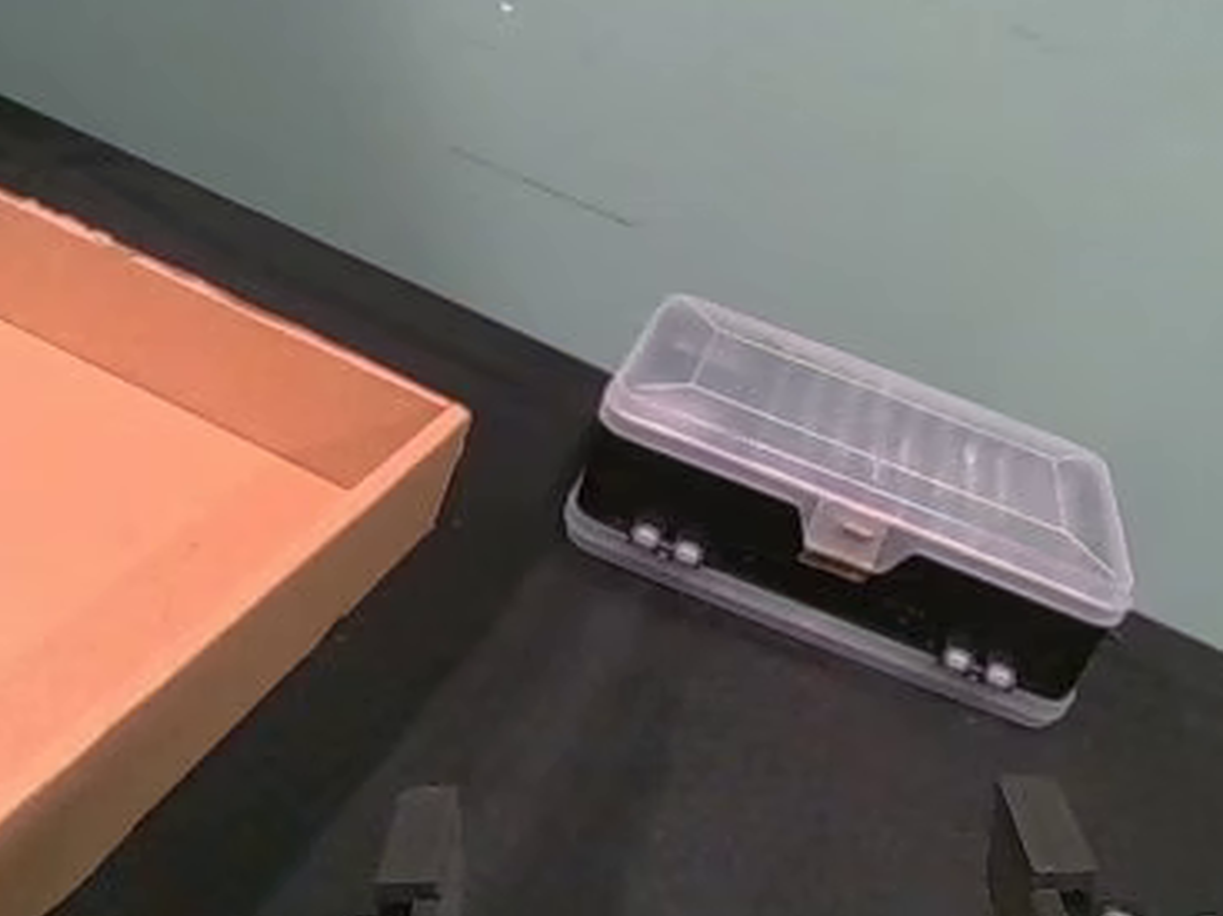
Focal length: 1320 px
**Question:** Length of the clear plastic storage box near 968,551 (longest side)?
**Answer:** 6.0 in.

